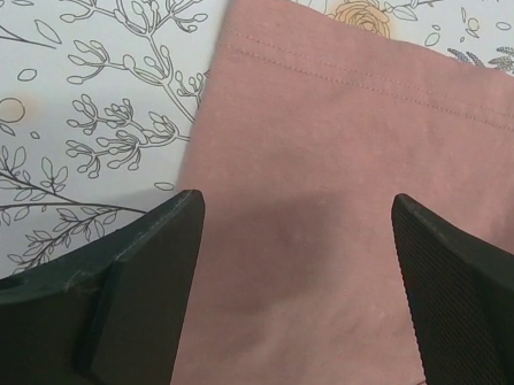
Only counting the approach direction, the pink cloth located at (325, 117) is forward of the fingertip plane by 4.6 centimeters.
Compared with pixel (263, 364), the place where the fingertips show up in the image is higher.
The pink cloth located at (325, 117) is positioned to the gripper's right.
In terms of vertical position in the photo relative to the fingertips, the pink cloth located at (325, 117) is further up.
